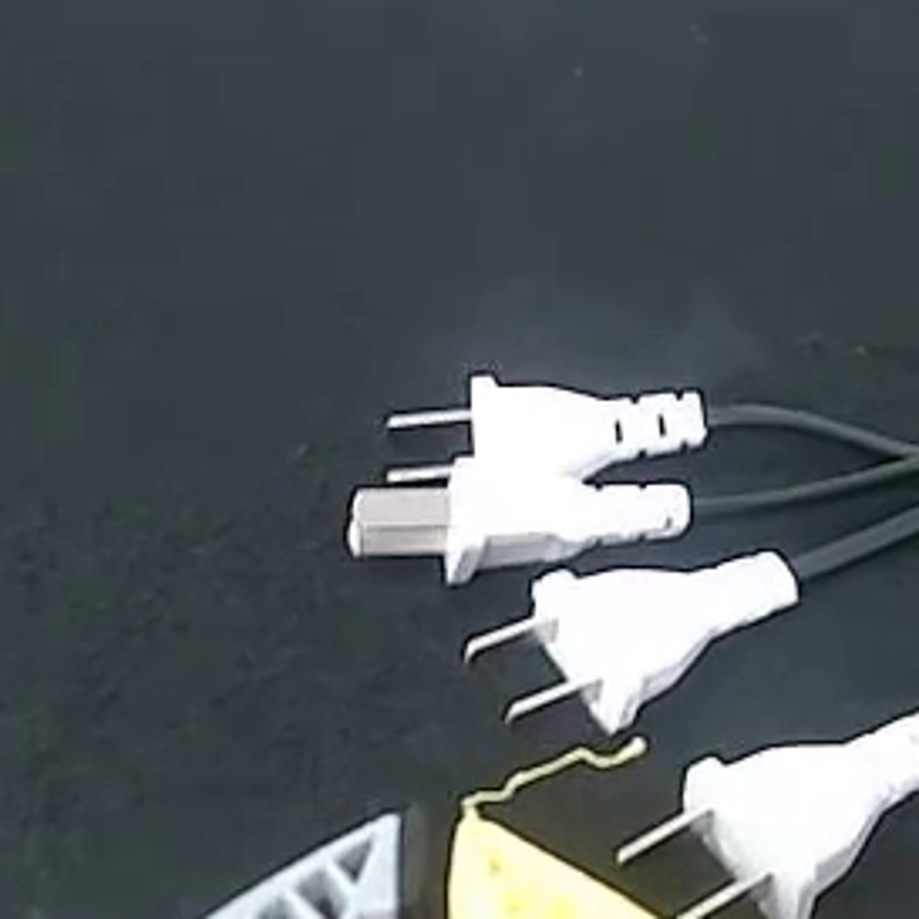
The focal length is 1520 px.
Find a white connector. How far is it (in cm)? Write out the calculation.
Location: (496, 516)
Edges: (352, 544), (628, 485)
Apparent size = sqrt((628 - 352)^2 + (544 - 485)^2) = 282 px
True size: about 4.8 cm
Distance = focal length * true size / apparent size = 1520 * 4.8 / 282 = 25.9 cm
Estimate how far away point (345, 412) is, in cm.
27.0
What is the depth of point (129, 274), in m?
0.290
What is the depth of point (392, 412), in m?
0.270
